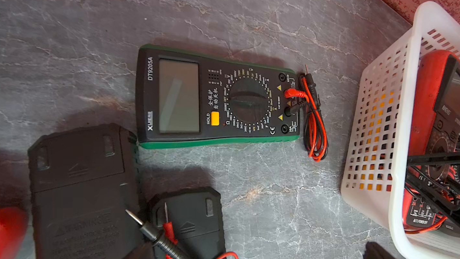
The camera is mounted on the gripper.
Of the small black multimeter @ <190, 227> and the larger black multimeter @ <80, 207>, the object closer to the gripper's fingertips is the small black multimeter.
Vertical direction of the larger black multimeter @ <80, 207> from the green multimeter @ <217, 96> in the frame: down
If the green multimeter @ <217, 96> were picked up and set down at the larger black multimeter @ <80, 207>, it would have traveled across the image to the left.
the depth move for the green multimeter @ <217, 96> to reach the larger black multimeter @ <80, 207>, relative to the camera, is closer
